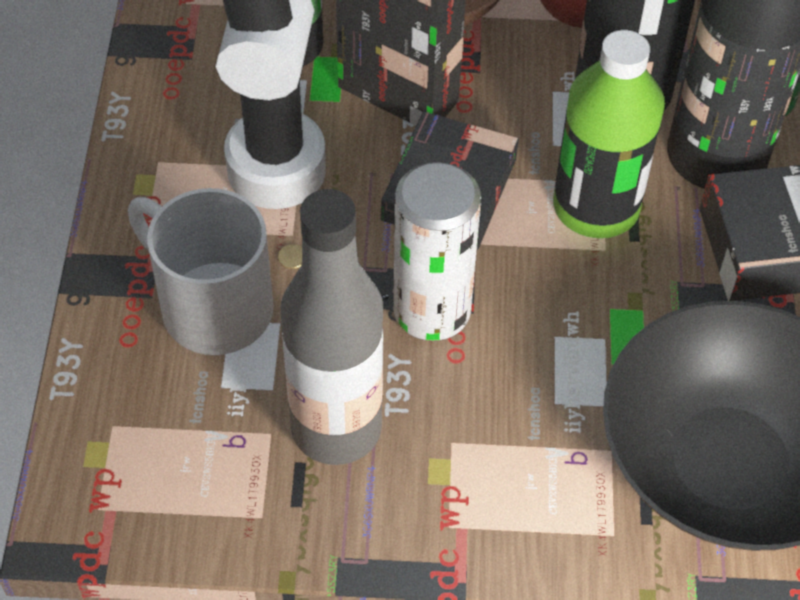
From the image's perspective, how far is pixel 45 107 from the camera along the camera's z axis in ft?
7.813

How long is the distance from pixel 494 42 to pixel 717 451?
1.268ft

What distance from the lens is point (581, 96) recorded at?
1.035 m

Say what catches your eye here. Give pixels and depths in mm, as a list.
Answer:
- mug (206, 251): 1089 mm
- bowl (713, 422): 1036 mm

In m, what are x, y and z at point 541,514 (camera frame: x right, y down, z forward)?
(0.090, 0.136, 1.001)

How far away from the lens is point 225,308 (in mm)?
1021

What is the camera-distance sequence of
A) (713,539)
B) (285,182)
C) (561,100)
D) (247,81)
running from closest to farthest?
(713,539)
(247,81)
(285,182)
(561,100)

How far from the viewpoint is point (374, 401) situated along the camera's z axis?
0.979 metres

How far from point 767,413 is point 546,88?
31.6 cm

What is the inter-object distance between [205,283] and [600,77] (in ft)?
0.943

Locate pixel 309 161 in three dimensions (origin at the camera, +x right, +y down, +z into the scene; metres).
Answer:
(-0.064, -0.098, 1.115)

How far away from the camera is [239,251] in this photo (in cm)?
108.5

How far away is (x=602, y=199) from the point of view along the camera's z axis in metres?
1.086

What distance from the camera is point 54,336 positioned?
107.1 cm

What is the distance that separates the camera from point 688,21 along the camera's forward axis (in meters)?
1.121

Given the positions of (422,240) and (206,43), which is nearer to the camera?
(422,240)

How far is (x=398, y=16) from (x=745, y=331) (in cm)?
32.1

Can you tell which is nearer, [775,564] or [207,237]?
[775,564]
